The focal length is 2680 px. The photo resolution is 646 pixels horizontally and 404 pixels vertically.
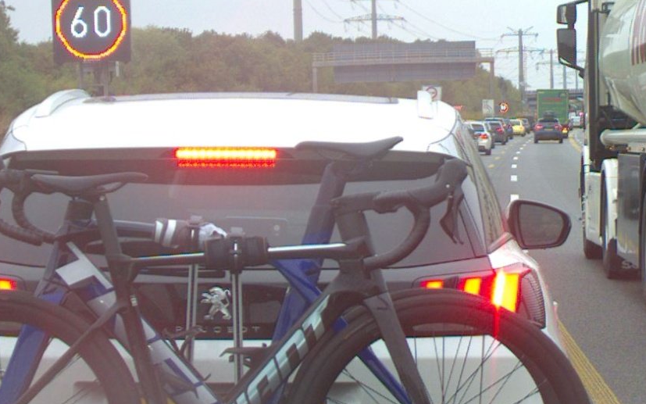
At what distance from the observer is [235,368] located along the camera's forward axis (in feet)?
20.6

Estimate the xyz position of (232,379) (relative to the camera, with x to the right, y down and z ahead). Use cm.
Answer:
(-21, 42, 638)

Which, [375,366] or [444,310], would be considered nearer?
[375,366]

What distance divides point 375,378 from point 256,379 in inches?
21.9

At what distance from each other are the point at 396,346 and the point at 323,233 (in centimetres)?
32

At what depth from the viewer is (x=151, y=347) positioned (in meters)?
6.00

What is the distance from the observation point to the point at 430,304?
6301 mm

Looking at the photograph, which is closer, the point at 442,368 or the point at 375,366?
the point at 375,366

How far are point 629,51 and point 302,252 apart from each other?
67.3 feet

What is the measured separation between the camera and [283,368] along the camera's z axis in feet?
19.7

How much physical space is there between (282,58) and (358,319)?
0.60 m

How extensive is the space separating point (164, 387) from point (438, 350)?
804mm

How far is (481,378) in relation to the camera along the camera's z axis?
6.41 m

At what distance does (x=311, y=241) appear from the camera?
6.04m

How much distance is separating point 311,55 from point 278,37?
0.35 ft

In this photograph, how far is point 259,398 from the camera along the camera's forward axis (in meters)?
6.30

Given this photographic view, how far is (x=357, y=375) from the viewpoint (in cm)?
572

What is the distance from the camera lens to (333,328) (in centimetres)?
576

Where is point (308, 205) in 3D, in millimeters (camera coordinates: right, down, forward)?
(-34, 7, 6301)

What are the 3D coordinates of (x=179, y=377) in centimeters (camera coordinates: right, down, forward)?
(-32, 39, 593)
